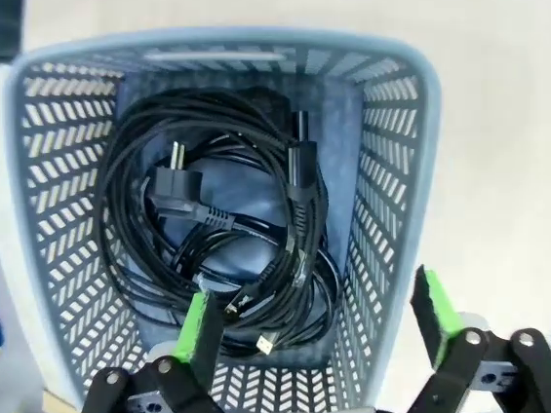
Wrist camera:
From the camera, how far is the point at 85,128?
22.9 centimetres
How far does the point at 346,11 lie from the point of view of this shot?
23.9 centimetres
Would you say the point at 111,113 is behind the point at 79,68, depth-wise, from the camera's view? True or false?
True
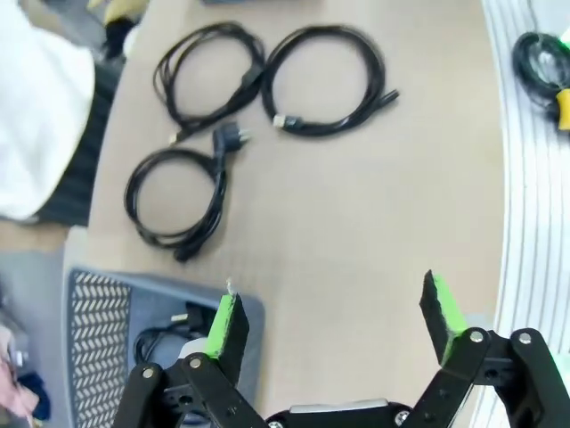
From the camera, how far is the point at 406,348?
34.0 centimetres
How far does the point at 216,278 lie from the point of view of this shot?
40.0 centimetres
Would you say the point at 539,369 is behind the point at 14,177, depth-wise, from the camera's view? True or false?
False
